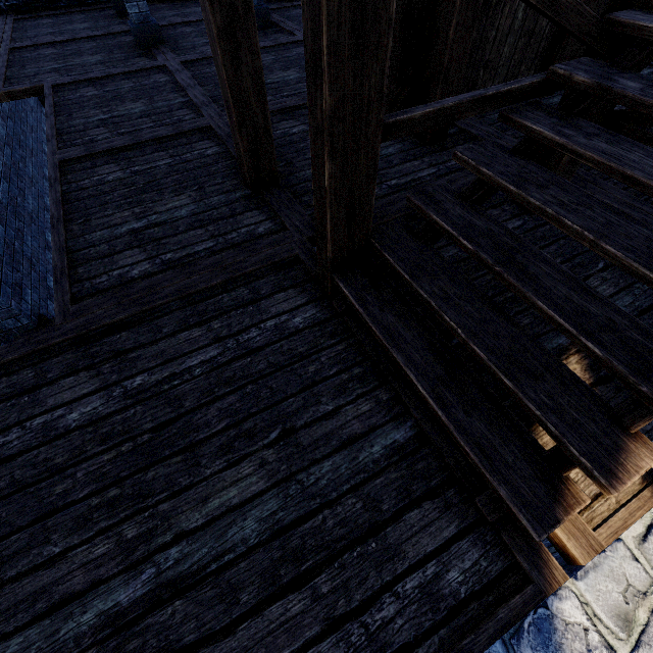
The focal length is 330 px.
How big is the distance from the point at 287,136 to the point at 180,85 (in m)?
2.81

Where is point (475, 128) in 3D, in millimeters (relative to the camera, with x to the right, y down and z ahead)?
(1996, -2650, 4359)

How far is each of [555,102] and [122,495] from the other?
6.95 m

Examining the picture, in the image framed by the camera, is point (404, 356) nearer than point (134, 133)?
Yes

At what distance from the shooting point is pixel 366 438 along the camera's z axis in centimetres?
202

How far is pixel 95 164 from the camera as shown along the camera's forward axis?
4.08 meters

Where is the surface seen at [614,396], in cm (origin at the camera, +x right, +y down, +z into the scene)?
(189, 46, 214)

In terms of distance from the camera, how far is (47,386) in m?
2.29

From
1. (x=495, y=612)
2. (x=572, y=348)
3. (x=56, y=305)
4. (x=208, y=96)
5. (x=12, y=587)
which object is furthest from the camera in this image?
(x=208, y=96)

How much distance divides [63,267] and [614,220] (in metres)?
4.09

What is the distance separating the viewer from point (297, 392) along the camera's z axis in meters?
2.23

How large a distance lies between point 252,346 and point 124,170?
10.5 ft

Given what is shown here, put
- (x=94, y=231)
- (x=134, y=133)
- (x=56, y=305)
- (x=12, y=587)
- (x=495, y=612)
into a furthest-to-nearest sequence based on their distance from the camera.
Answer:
(x=134, y=133)
(x=94, y=231)
(x=56, y=305)
(x=12, y=587)
(x=495, y=612)

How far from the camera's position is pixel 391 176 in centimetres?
378

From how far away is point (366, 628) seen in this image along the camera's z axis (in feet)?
4.96

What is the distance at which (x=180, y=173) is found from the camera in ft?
12.8

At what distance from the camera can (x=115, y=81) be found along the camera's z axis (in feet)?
19.1

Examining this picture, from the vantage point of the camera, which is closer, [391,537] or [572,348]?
[391,537]

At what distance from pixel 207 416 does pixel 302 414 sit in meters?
0.62

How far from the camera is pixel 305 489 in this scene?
73.3 inches

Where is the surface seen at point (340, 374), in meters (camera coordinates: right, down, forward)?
(0.10, 0.34, 2.28)

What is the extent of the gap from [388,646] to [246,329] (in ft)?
6.55

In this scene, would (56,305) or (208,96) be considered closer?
(56,305)
